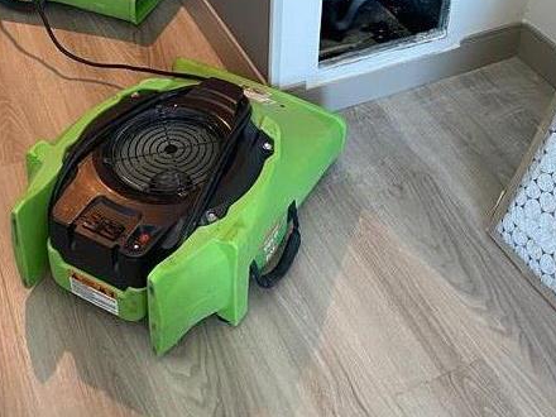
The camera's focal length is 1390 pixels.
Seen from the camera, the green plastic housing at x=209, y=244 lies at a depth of 1.9 m.
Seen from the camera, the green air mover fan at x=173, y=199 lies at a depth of 2.0 m.
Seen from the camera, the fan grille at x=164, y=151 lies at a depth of 2.1 m.
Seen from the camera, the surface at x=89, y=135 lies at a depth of 2.1 m.
